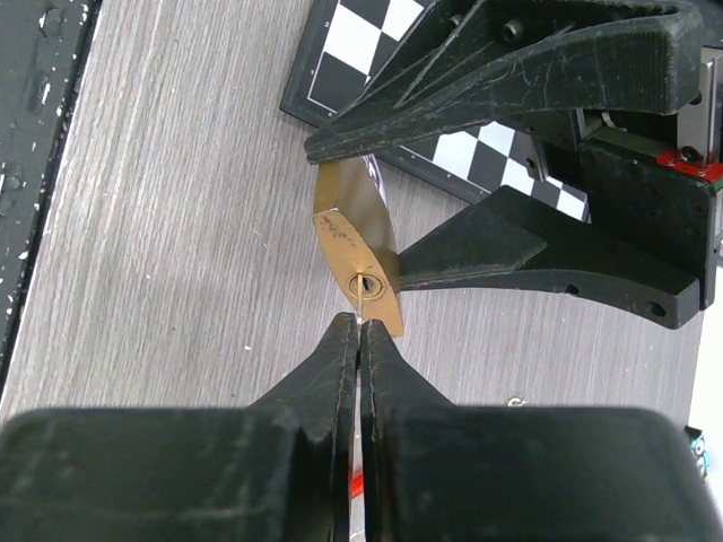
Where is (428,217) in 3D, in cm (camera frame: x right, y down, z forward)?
(5.4, -4.3, 39.6)

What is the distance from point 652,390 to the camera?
0.558 metres

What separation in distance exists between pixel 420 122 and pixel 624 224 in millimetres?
86

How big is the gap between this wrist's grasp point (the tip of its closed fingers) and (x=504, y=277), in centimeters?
7.9

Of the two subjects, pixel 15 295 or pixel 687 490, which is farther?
pixel 15 295

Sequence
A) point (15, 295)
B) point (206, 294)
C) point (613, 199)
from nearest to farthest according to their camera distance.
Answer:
point (613, 199) → point (15, 295) → point (206, 294)

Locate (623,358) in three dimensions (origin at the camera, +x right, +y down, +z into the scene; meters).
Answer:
(0.287, 0.096, 0.529)

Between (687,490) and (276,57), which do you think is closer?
(687,490)

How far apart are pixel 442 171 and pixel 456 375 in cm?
17.2

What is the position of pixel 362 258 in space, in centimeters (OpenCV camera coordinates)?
(0.0, -0.4, 16.8)

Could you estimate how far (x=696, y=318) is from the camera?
0.601 m

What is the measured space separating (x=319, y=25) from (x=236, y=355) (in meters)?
0.226

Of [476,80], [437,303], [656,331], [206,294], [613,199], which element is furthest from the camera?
[656,331]

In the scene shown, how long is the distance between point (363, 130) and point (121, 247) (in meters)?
0.191

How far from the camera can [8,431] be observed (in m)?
0.034

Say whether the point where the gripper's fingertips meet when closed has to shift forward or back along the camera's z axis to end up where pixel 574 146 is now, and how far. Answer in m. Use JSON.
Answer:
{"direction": "forward", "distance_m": 0.027}

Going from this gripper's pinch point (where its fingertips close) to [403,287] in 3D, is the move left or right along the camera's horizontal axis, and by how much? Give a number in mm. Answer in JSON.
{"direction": "right", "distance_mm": 20}

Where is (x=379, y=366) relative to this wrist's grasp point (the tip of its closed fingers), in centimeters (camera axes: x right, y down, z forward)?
(0.4, 0.3, -4.8)

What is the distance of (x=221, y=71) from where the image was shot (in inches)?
12.33

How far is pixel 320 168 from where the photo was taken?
0.176 m

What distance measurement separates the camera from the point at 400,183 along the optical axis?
15.03 inches

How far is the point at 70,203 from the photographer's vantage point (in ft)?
0.906

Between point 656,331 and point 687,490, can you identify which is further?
point 656,331

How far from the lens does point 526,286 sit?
20.0 cm

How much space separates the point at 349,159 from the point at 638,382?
20.09 inches

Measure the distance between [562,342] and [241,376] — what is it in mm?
318

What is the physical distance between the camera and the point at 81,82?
0.277 meters
